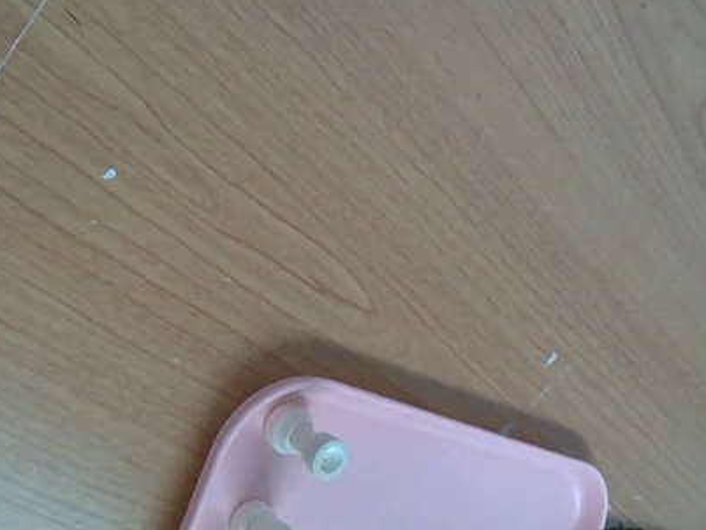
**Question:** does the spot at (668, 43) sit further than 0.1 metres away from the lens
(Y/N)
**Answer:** Y.

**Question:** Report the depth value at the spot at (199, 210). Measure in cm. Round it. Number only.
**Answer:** 21

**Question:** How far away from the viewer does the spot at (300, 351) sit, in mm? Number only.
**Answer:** 241

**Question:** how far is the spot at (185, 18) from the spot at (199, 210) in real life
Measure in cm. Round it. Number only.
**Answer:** 6

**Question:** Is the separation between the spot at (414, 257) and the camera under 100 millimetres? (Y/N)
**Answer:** N.

